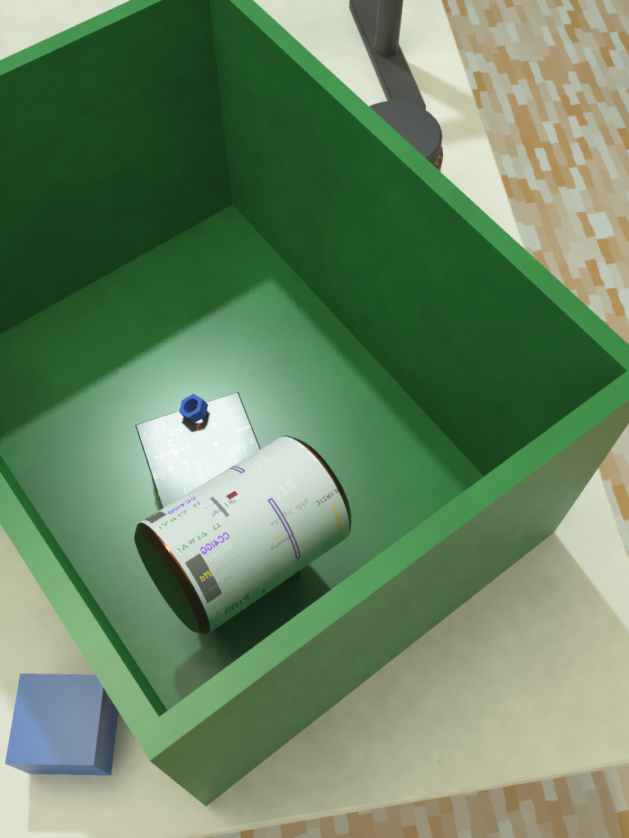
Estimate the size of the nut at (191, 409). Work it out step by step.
True size ≈ 1.7 cm
Edges: (184, 417), (202, 399)
Size in the image = √((202 − 184)² + (417 − 399)²) = 25 px
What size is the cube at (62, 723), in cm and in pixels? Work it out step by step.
True size ≈ 6.6 cm
Edges: (12, 722), (116, 725)
Size in the image = √((116 − 12)² + (725 − 722)²) = 104 px
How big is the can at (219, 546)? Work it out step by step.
True size ≈ 12.4 cm
Edges: (157, 588), (332, 472)
Size in the image = √((332 − 157)² + (588 − 472)²) = 210 px
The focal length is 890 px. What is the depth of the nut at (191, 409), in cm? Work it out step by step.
Depth = focal length × true size ÷ size in the image = 890 × 1.7 ÷ 25 = 60.5 cm
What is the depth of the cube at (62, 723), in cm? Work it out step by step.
Depth = focal length × true size ÷ size in the image = 890 × 6.6 ÷ 104 = 56.5 cm
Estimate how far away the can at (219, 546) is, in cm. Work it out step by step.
Depth = focal length × true size ÷ size in the image = 890 × 12.4 ÷ 210 = 52.6 cm
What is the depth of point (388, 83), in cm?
83.3
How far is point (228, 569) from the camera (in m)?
0.481
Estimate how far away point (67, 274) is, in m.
0.707
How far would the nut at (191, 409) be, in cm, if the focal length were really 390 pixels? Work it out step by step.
Depth = focal length × true size ÷ size in the image = 390 × 1.7 ÷ 25 = 26.5 cm
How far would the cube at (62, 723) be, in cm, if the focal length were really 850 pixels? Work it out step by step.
Depth = focal length × true size ÷ size in the image = 850 × 6.6 ÷ 104 = 53.9 cm
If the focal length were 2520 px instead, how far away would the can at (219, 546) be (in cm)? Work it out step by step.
Depth = focal length × true size ÷ size in the image = 2520 × 12.4 ÷ 210 = 148.8 cm
